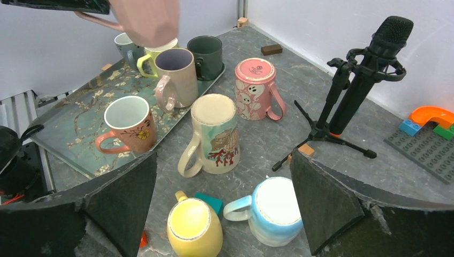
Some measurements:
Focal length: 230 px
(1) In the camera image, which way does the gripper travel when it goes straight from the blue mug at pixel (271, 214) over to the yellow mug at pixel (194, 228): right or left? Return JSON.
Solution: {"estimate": "left"}
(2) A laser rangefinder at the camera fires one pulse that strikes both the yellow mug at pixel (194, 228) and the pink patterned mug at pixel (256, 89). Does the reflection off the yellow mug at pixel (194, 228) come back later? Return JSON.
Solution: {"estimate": "no"}
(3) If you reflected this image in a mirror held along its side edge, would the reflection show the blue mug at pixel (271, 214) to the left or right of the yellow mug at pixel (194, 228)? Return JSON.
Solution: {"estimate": "left"}
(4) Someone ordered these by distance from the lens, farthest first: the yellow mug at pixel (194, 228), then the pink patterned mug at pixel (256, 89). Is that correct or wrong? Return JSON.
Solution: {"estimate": "wrong"}
